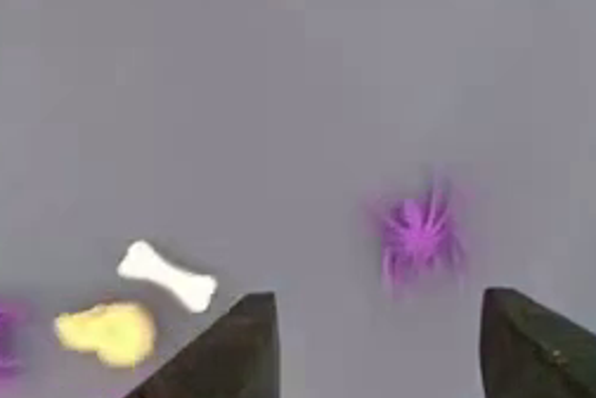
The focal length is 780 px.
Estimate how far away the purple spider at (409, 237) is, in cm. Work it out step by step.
Real size ≈ 2.0 cm
Opposite edges: (381, 247), (453, 222)
Size in pixels = √((453 − 381)² + (247 − 222)²) = 76 px
Distance = focal length × real size / size in pixels = 780 × 2.0 / 76 = 20.5 cm
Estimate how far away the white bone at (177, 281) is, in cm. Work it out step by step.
Real size ≈ 2.4 cm
Opposite edges: (126, 255), (210, 298)
Size in pixels = √((210 − 126)² + (298 − 255)²) = 94 px
Distance = focal length × real size / size in pixels = 780 × 2.4 / 94 = 19.9 cm
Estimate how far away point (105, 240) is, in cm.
20.3
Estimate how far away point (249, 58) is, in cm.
19.9
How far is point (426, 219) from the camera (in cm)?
20.3
